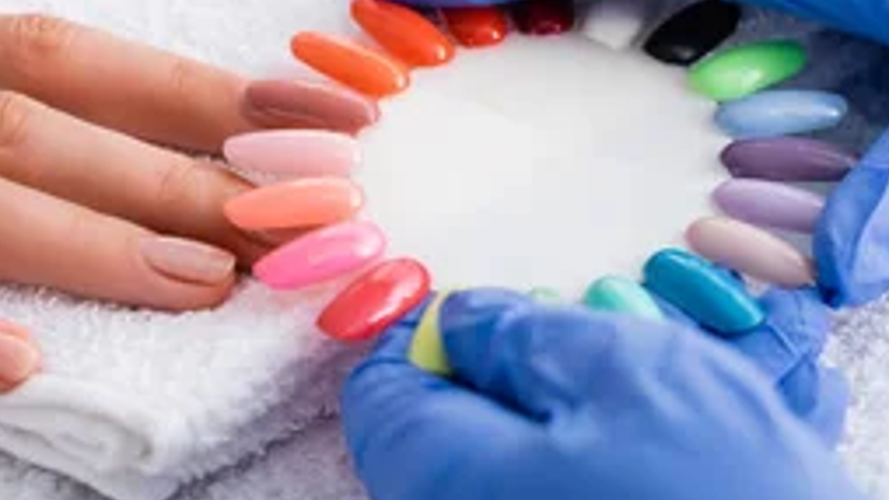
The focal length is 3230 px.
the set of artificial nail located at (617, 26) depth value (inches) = 24
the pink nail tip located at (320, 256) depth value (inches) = 23
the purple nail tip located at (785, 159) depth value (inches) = 23
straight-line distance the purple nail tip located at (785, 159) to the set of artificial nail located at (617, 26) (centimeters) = 5
